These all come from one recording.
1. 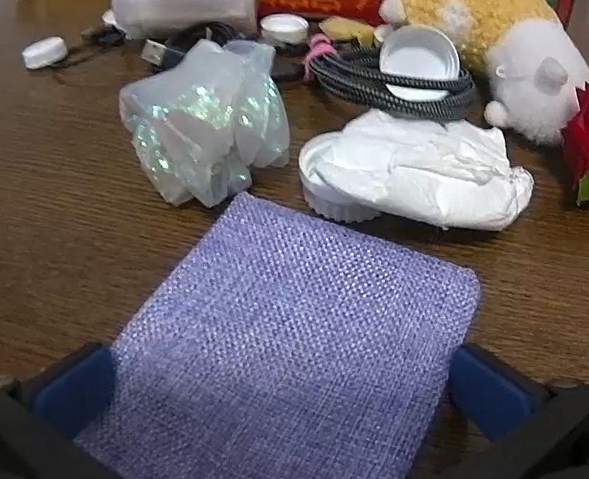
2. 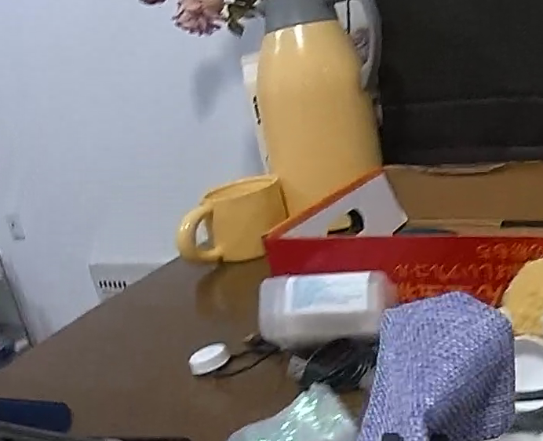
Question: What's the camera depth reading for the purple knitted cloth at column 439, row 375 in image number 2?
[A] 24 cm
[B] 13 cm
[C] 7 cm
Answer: [B]

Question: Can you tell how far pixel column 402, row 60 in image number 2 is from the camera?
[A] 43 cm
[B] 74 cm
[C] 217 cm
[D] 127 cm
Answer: [B]

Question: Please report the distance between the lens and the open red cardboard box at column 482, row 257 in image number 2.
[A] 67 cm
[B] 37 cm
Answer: [B]

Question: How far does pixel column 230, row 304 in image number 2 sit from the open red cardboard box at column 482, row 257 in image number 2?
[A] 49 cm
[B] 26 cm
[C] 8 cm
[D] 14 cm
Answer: [B]

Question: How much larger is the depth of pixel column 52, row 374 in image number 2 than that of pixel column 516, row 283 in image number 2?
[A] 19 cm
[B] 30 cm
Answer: [A]

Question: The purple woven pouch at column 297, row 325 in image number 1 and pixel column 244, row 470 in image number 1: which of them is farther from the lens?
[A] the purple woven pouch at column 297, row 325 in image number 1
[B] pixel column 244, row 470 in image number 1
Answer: [A]

